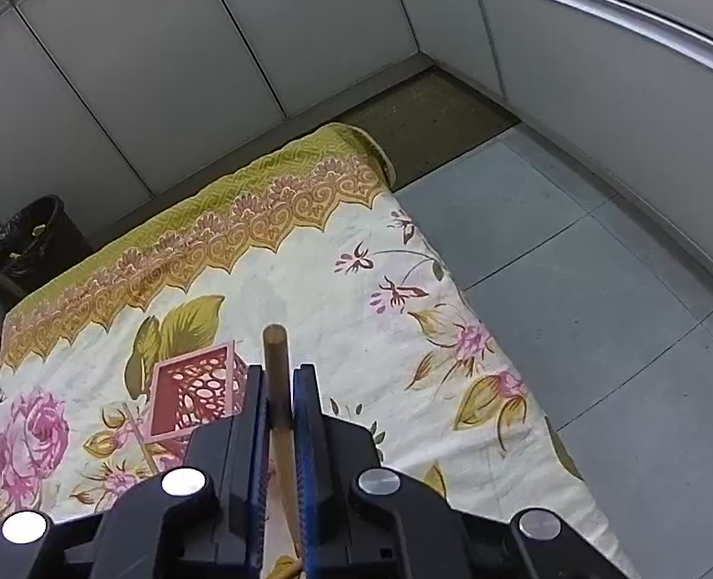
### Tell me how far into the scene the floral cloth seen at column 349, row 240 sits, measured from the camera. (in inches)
22.0 in

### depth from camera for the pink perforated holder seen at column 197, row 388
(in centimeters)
40.8 cm

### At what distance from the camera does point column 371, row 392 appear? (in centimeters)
43.6 cm

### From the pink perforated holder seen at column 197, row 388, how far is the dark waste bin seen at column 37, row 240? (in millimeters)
730 mm

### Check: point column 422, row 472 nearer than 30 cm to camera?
No

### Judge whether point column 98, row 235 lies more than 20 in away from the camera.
Yes

